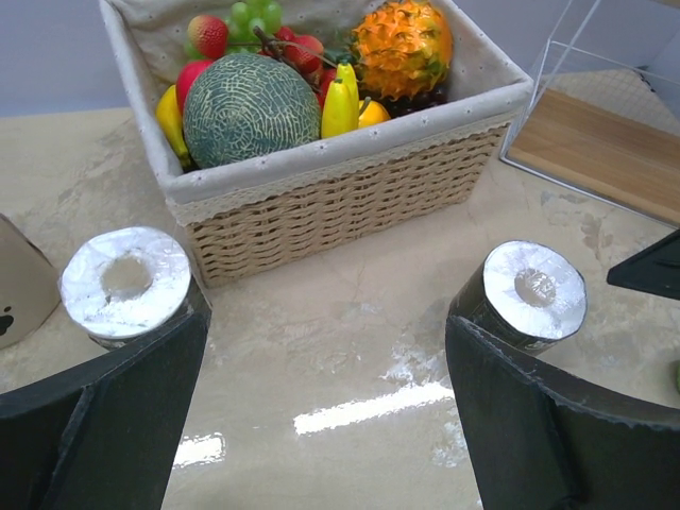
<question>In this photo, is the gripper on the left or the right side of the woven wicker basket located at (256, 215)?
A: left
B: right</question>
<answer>B: right</answer>
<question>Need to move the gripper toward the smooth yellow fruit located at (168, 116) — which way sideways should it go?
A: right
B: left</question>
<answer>B: left</answer>
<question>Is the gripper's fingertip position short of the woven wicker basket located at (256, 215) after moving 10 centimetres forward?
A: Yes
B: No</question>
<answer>A: Yes</answer>
